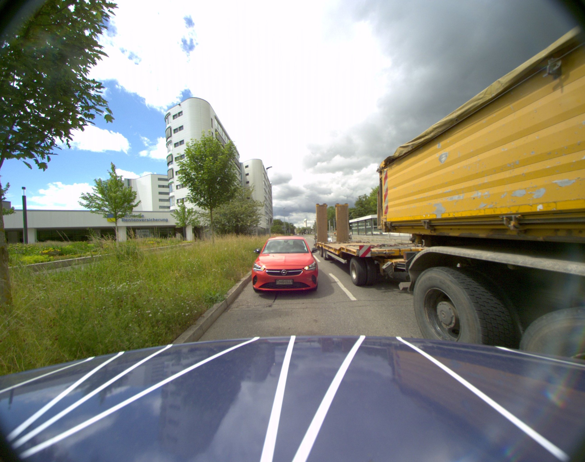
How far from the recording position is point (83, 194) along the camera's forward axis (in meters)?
14.7

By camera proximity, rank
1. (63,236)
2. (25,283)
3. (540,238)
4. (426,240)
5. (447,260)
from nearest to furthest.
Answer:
(540,238) < (426,240) < (447,260) < (25,283) < (63,236)

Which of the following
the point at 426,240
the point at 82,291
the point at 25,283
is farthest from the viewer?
the point at 25,283

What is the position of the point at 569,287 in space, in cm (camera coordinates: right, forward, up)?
(183, 136, -36)

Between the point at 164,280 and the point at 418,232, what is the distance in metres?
5.20

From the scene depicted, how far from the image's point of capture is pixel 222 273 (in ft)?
21.5

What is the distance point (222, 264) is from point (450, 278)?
6.47 metres

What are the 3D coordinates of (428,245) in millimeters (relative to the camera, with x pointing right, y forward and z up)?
(1598, 2439, -145)

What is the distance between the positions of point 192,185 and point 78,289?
7.98 m

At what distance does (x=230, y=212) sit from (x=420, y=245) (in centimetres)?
1877

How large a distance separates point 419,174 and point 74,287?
7364 millimetres

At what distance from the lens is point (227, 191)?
11.7 meters

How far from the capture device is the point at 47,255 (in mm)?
11272

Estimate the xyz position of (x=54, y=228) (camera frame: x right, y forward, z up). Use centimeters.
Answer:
(-3571, 3061, 74)

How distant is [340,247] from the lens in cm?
1021

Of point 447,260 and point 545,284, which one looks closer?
point 545,284

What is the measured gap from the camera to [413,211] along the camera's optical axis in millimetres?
2641

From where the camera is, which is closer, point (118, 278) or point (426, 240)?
point (426, 240)

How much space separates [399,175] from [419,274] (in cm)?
142

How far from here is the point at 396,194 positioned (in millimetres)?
3087

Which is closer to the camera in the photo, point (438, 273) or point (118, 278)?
point (438, 273)

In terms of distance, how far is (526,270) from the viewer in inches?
72.5

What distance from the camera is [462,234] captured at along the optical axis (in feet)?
6.52
